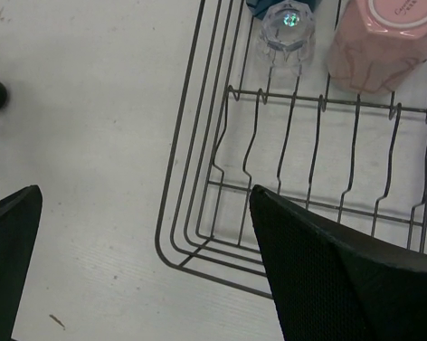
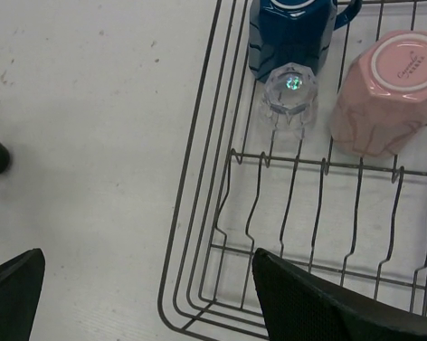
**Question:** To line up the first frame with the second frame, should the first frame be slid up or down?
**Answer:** down

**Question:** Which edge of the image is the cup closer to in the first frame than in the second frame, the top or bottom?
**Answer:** top

